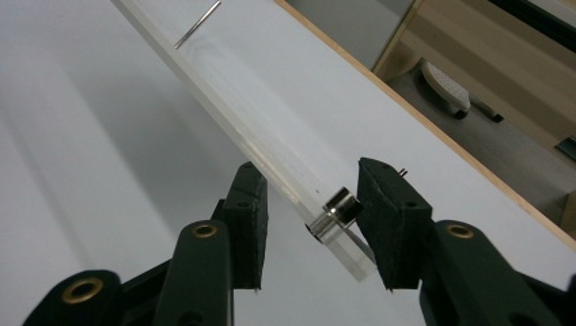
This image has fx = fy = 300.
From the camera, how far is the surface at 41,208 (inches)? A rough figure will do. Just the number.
8
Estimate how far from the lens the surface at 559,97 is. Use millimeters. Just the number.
1072
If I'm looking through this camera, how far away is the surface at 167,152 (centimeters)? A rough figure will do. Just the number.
27
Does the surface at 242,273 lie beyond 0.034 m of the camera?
Yes.
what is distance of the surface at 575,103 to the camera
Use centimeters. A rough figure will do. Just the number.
105
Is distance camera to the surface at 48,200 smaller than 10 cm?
No.
